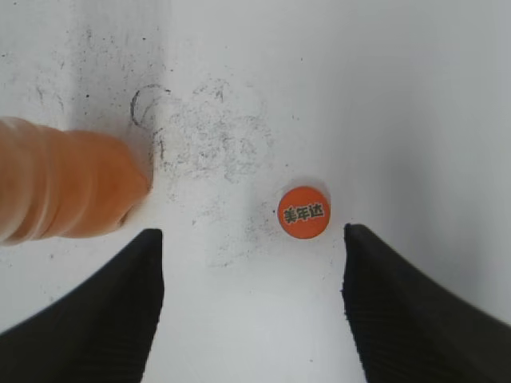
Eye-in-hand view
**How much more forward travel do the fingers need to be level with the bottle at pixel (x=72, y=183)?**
Roughly 57 mm

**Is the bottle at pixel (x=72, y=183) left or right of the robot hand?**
Left

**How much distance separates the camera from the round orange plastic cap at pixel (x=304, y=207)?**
Roughly 213 mm

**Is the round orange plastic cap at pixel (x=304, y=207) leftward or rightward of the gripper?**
Right

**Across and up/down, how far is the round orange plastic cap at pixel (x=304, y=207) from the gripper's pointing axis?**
29 mm right, then 30 mm down

